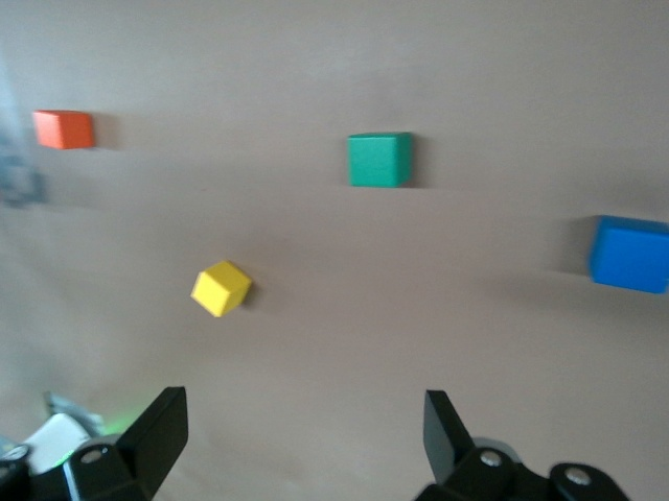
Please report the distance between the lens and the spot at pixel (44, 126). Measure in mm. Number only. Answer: 579
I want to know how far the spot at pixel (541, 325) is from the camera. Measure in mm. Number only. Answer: 412
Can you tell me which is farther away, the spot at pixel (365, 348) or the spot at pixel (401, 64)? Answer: spot at pixel (365, 348)
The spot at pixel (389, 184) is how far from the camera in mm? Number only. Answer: 384
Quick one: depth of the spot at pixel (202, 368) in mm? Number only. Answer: 671
